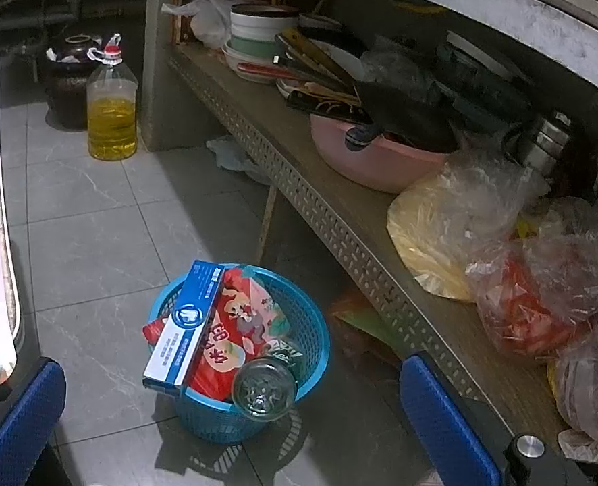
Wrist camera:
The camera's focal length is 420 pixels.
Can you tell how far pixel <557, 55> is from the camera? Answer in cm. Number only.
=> 22.8
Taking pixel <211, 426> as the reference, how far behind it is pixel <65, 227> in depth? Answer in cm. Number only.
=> 35.2
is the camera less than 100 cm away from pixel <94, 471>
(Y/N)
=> Y
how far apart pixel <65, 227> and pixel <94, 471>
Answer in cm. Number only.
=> 62.9
